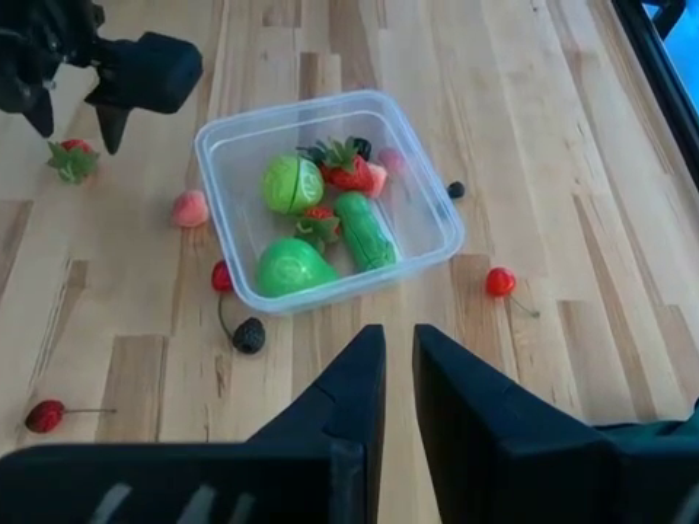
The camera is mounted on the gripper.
Question: Does this frame include the dark berry? Format: JSON
Answer: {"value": true}

Question: What is the depth value of the red cherry at (x=501, y=281), in centimetres? Format: JSON
Answer: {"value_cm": 38.6}

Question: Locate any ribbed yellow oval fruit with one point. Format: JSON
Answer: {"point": null}

Question: In the actual world, the spot at (x=111, y=216) is how far from the spot at (x=648, y=171), in centimetres? Format: JSON
Answer: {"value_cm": 51.9}

Question: i need the depth for the spot at (x=488, y=45)
Use centimetres. Format: JSON
Answer: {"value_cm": 54.3}

Question: Tell me how far into the scene the stemmed cherry at (x=45, y=417) sits, measured from the camera. Use centimetres. Format: JSON
Answer: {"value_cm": 31.4}

